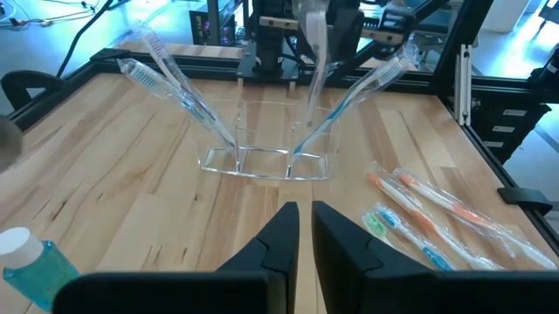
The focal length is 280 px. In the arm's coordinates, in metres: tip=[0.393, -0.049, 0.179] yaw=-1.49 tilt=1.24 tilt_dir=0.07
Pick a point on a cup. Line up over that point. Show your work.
Cup: pixel (266, 161)
Going straight down, the gripper lands: below the picture
Gap right in the picture ≈ -0.025 m
Gap up in the picture ≈ 0.244 m
Picture right, in the arm's axes = (cos(yaw), sin(yaw)) = (cos(-1.49), sin(-1.49)) = (0.081, -0.997)
Picture up, in the arm's axes = (-sin(yaw), cos(yaw)) = (0.997, 0.081)
Move = gap right · picture right + gap up · picture up = -0.025 · (0.081, -0.997) + 0.244 · (0.997, 0.081) = (0.241, 0.045) m
New position = tip + move = (0.393, -0.049) + (0.241, 0.045) = (0.634, -0.004) m
Length of the move = √(0.241² + 0.045²) = 0.245 m
Already lined up (within 0.02 m)? 0.245 ≥ 0.02, so no
